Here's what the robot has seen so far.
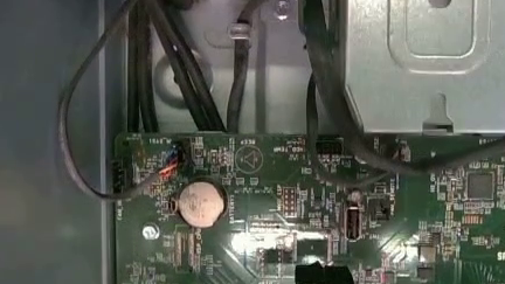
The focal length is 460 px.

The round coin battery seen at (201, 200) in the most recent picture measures 2.0 cm across.
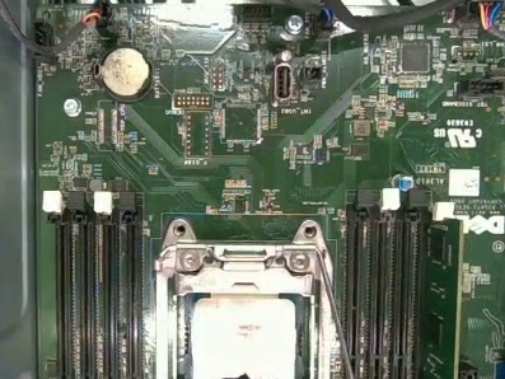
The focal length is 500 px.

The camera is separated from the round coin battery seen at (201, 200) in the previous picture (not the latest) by 20.1 cm.
